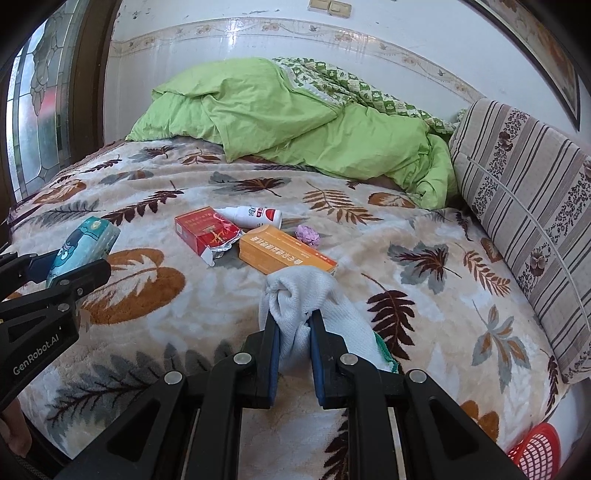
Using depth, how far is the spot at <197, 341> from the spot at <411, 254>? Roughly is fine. 32cm
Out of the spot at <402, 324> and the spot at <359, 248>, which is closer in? The spot at <402, 324>
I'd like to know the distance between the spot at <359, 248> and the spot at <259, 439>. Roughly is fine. 25cm
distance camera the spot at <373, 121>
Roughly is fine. 57cm
